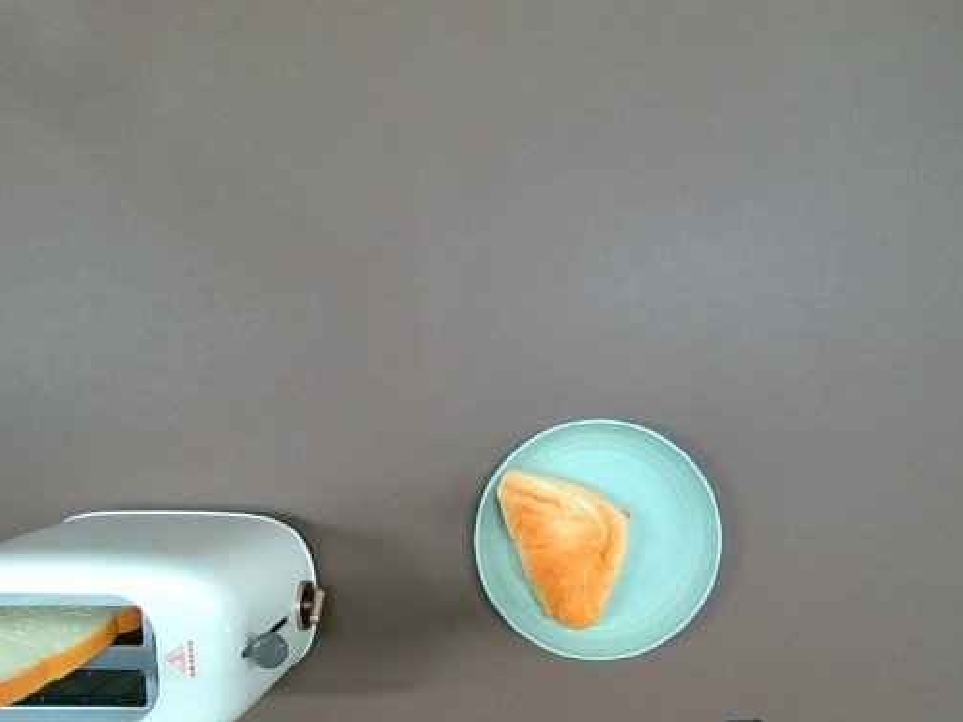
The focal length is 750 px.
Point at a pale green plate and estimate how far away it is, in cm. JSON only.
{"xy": [626, 463], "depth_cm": 60.8}
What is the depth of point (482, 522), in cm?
60.7
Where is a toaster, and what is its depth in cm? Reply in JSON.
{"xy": [226, 592], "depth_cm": 48.3}
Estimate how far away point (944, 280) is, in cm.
59.3
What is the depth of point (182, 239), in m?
0.599
